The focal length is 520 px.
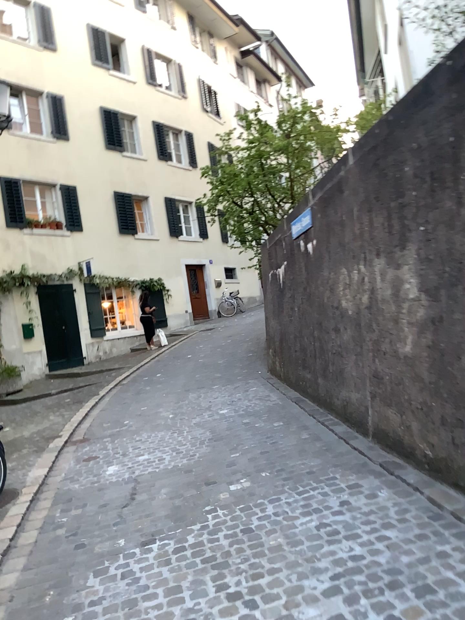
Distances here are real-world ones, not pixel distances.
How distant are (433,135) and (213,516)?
272 cm

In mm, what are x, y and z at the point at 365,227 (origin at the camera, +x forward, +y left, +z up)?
(4164, -1085, 611)

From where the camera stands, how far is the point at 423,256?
3309 millimetres

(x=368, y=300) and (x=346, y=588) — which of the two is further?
(x=368, y=300)

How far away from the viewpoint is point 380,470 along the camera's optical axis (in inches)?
142

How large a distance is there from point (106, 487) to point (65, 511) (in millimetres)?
440

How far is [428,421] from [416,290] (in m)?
0.85

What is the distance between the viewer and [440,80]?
3.01 metres

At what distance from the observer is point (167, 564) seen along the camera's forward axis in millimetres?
2781

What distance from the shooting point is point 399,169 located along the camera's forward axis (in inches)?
141

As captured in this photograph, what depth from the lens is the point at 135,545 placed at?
3.07 metres

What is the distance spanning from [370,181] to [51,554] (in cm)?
343

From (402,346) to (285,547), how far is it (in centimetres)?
161

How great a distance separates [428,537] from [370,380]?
1.64m

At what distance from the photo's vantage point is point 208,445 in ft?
15.9

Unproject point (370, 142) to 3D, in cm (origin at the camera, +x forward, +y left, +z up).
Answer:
(405, -110, 126)

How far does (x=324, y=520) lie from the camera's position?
2.99 metres

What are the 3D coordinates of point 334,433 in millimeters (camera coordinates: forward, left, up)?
(4586, -915, -1159)

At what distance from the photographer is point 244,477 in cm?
390
